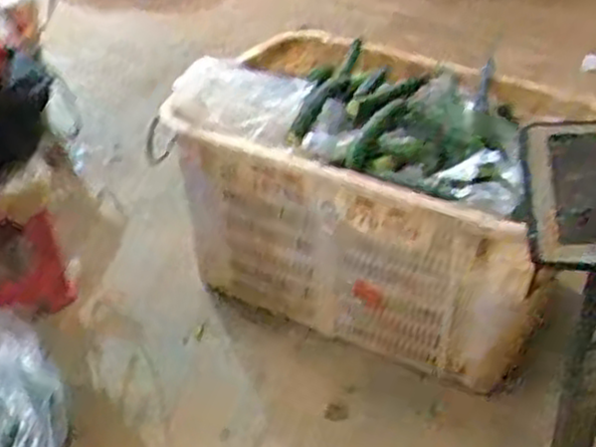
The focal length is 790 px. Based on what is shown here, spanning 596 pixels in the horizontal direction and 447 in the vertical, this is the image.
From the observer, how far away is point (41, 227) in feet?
4.289

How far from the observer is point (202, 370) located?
122.4cm

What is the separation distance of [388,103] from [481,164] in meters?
0.257

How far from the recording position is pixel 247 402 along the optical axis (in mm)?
1224

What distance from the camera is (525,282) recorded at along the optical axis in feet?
3.448

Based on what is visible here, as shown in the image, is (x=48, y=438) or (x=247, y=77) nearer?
(x=48, y=438)

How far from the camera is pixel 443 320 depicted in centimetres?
115.6

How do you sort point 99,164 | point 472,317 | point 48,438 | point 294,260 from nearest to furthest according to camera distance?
1. point 48,438
2. point 472,317
3. point 294,260
4. point 99,164

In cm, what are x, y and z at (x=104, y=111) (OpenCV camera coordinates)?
(-45.7, -26.6, 190.0)

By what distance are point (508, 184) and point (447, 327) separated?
0.750ft

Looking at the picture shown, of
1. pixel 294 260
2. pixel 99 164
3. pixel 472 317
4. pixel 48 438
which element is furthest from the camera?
pixel 99 164

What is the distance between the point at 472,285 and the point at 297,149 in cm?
33.0

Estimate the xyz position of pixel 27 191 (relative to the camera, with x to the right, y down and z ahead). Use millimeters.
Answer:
(-434, -50, 1287)

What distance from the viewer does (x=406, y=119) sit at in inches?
49.17

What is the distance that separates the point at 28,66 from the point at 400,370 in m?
0.779

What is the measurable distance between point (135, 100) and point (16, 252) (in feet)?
2.479

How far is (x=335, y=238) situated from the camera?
116.5 cm

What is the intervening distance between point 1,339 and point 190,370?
0.297 meters

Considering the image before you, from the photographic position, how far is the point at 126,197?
5.459 ft

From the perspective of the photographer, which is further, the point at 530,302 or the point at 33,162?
the point at 33,162

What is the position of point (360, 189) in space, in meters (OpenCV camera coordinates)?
(0.086, -0.046, 1.079)

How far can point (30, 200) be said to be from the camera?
129.5 cm

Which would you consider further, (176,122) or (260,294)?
(260,294)
